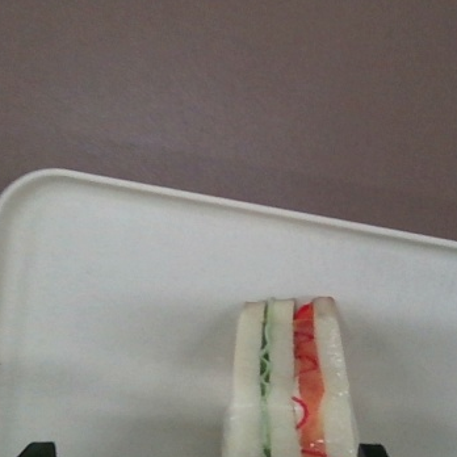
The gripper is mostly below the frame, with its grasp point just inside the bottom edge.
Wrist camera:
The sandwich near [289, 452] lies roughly 4 cm from the fingertips.
